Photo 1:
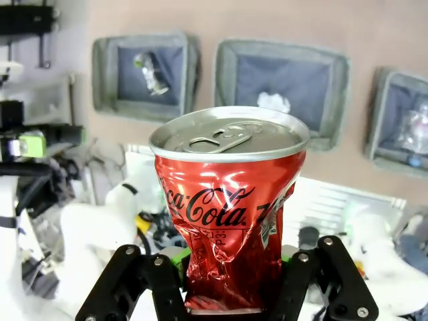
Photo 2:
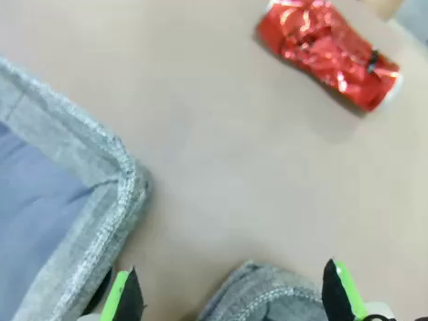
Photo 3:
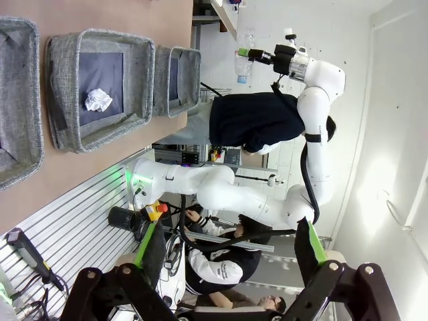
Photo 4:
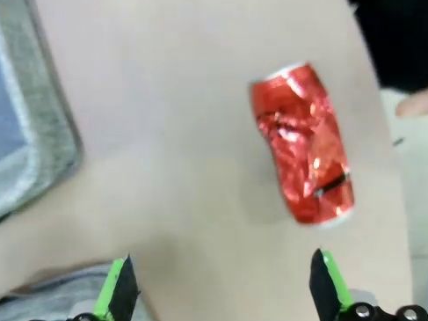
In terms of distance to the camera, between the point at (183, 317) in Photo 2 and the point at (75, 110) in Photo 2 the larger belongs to the point at (183, 317) in Photo 2.
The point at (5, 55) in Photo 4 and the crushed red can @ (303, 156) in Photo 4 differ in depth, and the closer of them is the point at (5, 55) in Photo 4.
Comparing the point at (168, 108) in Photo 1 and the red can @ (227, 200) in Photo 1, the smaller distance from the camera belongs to the red can @ (227, 200) in Photo 1.
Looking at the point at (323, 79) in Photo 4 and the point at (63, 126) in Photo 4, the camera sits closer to the point at (63, 126) in Photo 4.
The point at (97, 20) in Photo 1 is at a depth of 59.9 cm.
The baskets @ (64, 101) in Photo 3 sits 33.7 cm from the camera.
